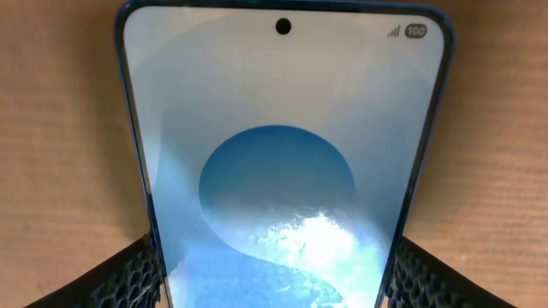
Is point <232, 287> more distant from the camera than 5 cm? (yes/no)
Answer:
Yes
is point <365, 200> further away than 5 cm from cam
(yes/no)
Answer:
Yes
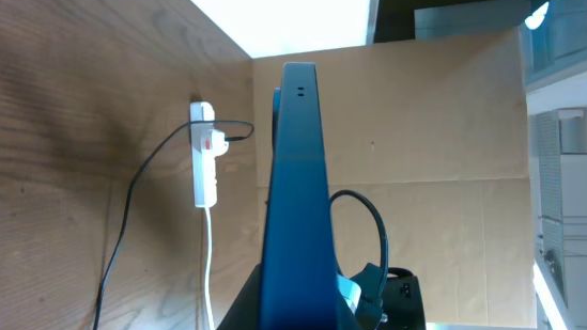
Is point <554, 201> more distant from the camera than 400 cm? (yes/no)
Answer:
No
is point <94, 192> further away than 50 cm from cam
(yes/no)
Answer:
No
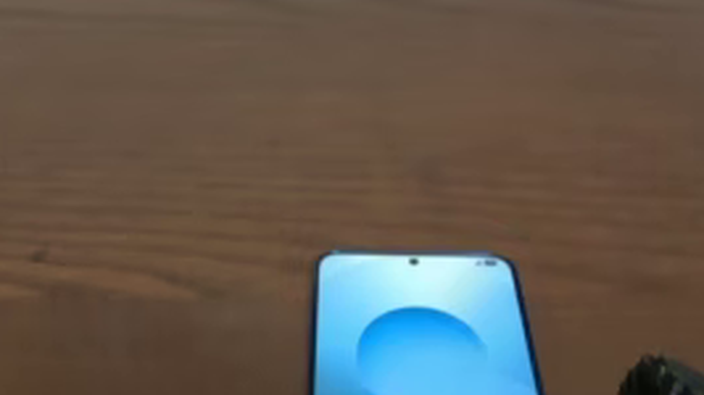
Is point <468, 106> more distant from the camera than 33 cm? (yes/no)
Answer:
Yes
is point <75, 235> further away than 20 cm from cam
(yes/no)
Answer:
Yes
